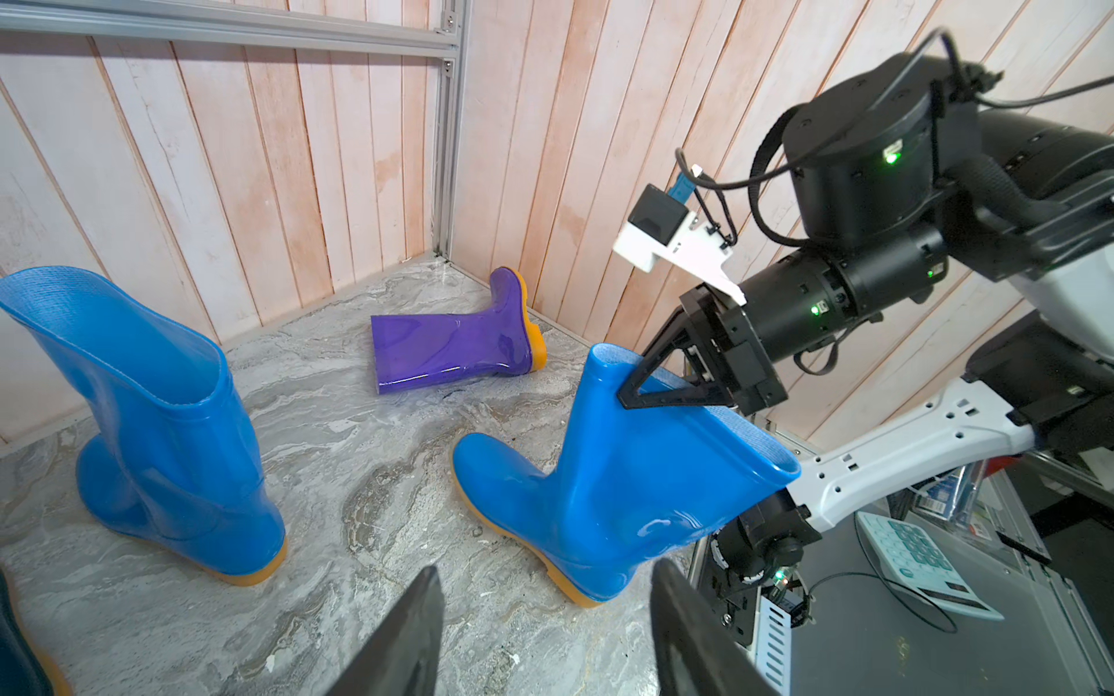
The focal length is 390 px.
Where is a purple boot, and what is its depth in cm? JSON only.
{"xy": [431, 349], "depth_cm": 61.4}
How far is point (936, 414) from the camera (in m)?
0.385
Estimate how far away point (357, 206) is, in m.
0.695
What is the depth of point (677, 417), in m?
0.297
